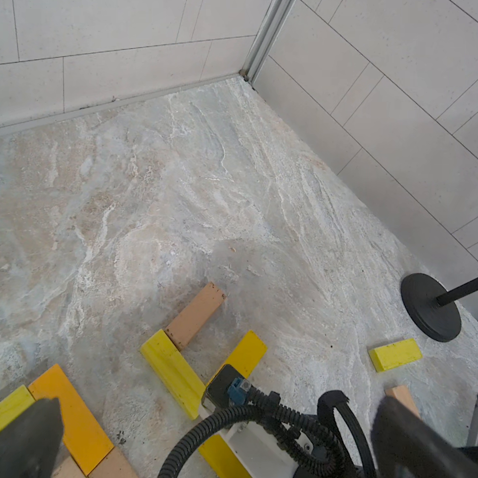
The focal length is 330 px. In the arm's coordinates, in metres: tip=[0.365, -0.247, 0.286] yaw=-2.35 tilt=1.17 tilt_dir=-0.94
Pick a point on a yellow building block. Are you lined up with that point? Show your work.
Yellow building block: at (172, 369)
Where the gripper would land, going straight down: (110, 471)
Gap right in the image ≈ 0.048 m
Gap up in the image ≈ 0.082 m
Image right, in the arm's axes = (cos(yaw), sin(yaw)) = (cos(-2.35), sin(-2.35)) = (-0.703, -0.711)
Image up, in the arm's axes = (-sin(yaw), cos(yaw)) = (0.711, -0.703)
Move = gap right × image right + gap up × image up = 0.048 × (-0.703, -0.711) + 0.082 × (0.711, -0.703) = (0.025, -0.092) m
Goal = tip + move = (0.365, -0.247) + (0.025, -0.092) = (0.390, -0.339) m
Length of the move = √(0.025² + (-0.092)²) = 0.095 m
Lined up (within 0.02 m)? 0.095 ≥ 0.02, so no
